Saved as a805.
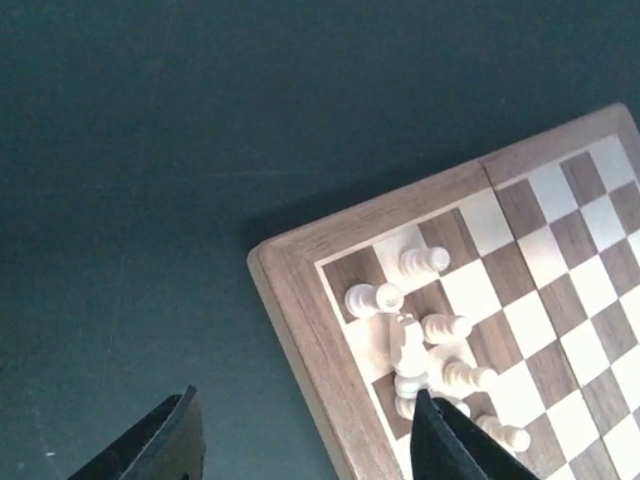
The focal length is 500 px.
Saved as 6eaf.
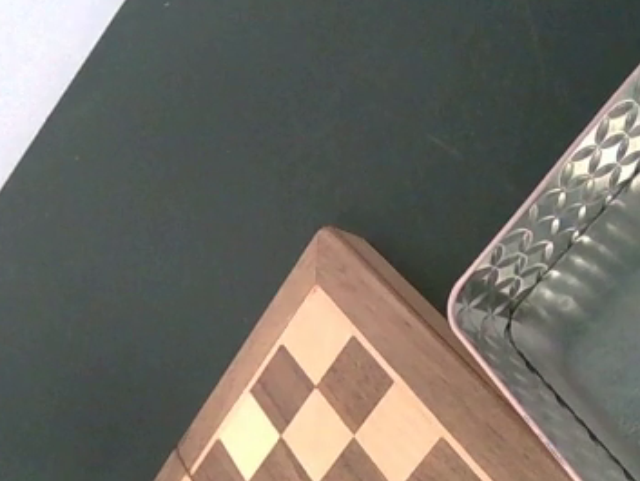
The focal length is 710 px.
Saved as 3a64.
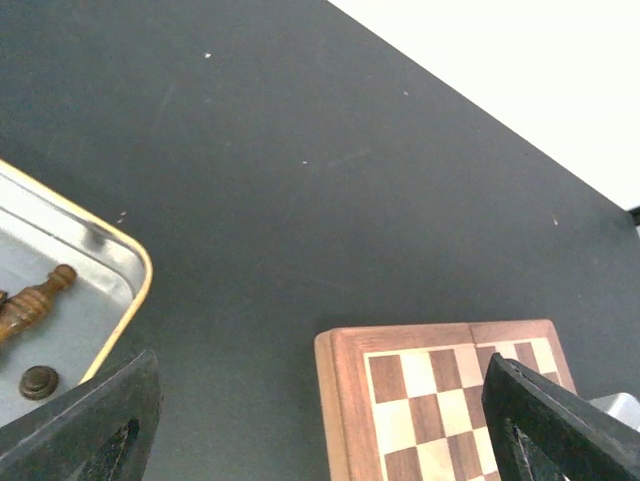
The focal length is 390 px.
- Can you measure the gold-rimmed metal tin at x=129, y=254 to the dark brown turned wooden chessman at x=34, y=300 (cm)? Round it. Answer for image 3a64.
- About 5 cm apart.
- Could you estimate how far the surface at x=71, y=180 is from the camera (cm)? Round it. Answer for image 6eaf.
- Roughly 56 cm from the viewpoint.
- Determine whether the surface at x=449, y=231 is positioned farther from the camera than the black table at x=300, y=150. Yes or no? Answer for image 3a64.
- Yes.
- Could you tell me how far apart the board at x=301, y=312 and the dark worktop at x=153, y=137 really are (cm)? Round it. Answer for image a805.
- Roughly 11 cm.
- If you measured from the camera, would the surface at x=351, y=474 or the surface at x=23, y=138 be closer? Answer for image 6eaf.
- The surface at x=351, y=474, I think.
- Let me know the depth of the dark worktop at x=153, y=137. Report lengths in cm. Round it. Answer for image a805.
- 25 cm.
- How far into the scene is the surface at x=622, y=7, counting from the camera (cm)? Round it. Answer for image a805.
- I'd say 41 cm.
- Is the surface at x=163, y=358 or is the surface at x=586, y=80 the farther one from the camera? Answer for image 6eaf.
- Farther: the surface at x=163, y=358
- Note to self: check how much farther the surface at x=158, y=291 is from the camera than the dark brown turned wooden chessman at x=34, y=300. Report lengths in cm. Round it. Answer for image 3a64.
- 5 cm farther.
